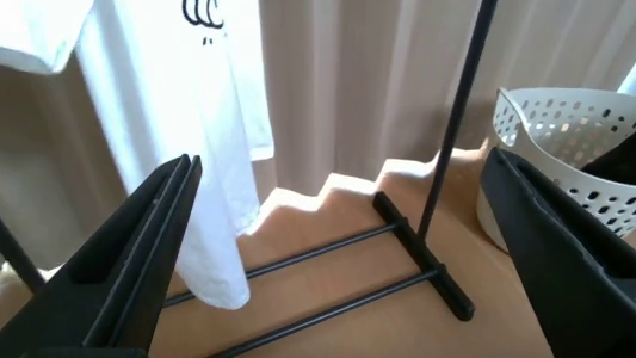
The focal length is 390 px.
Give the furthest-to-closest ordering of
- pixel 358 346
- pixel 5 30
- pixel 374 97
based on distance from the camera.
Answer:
1. pixel 374 97
2. pixel 358 346
3. pixel 5 30

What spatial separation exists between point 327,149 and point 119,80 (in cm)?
81.7

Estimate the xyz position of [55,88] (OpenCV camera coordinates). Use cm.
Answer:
(-45.4, -15.6, 66.7)

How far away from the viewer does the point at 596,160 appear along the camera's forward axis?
97.3cm

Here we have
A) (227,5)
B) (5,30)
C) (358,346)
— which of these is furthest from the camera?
(358,346)

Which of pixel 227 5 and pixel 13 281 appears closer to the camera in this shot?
pixel 227 5

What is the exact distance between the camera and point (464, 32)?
3.176ft

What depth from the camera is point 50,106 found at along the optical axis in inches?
27.15

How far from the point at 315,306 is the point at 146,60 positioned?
0.732 meters

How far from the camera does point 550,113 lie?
106.5cm

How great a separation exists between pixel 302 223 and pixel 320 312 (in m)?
0.280

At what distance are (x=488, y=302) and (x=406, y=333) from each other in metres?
0.219

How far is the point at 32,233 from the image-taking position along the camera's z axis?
84.7 cm

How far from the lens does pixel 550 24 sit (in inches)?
42.60

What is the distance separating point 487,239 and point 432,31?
56.1 cm

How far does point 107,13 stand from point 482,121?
118.8 centimetres

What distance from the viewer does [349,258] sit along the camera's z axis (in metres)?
1.001

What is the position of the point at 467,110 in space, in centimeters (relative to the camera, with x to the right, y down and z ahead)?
(45.4, -21.0, 119.4)

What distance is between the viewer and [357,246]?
1.030 metres

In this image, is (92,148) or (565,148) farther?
(565,148)

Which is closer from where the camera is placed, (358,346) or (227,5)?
(227,5)

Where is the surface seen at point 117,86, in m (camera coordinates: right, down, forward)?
(-0.150, -0.070, 0.291)

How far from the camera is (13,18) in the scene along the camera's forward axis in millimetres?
189
